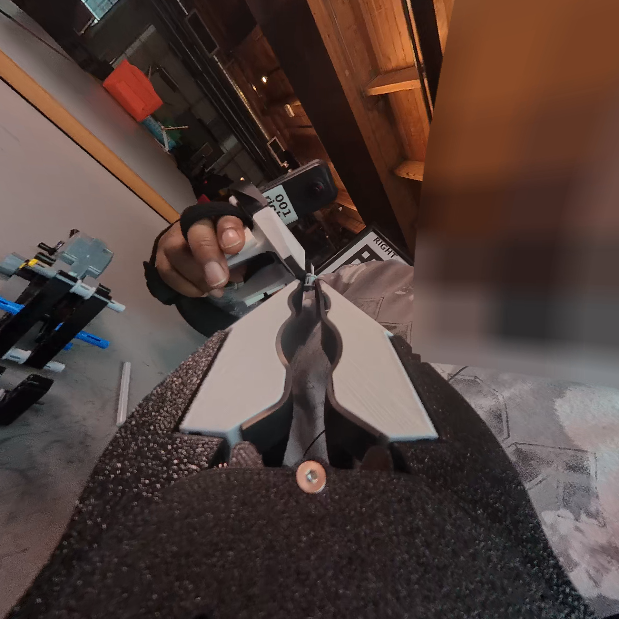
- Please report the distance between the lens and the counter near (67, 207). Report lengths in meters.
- Approximately 0.296 meters.
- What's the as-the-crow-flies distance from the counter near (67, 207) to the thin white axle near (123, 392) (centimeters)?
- I'd say 25.6 centimeters.
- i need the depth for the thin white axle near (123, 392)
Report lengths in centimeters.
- Somewhere near 17.9 centimeters.
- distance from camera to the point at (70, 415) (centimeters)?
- 14.5 centimeters or so.
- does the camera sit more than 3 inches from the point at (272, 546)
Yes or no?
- No
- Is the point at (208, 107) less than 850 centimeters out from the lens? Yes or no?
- Yes
